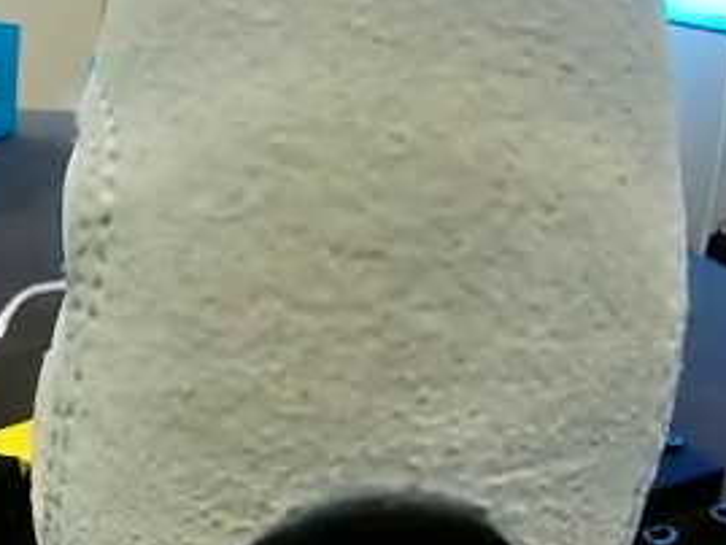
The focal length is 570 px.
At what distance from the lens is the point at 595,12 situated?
0.051m

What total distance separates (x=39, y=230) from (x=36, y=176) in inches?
6.09

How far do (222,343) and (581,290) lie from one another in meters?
0.033

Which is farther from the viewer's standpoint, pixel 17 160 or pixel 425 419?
pixel 17 160

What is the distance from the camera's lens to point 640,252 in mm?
52

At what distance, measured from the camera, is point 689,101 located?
89.05 inches

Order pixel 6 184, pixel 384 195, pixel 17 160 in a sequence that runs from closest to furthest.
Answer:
pixel 384 195
pixel 6 184
pixel 17 160

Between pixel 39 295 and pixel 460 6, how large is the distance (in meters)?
0.223

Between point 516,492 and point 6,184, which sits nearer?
point 516,492

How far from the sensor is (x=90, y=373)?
0.161 ft

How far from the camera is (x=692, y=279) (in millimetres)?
343

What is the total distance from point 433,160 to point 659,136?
0.027 metres

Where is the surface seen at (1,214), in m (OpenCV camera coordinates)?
(-0.226, -0.031, 0.305)

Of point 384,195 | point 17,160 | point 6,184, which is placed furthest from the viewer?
point 17,160

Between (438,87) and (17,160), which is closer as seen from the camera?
(438,87)

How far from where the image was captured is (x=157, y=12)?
0.160ft

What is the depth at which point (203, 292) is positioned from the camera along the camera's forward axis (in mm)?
48

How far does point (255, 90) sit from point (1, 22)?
652 mm

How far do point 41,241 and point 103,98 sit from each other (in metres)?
0.268

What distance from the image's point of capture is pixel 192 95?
0.158 ft

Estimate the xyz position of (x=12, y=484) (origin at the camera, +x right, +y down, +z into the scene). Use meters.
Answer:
(-0.052, 0.034, 0.071)

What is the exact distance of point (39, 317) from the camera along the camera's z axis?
0.197 meters

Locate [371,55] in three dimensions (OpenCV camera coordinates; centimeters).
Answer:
(0.1, -1.9, 4.8)
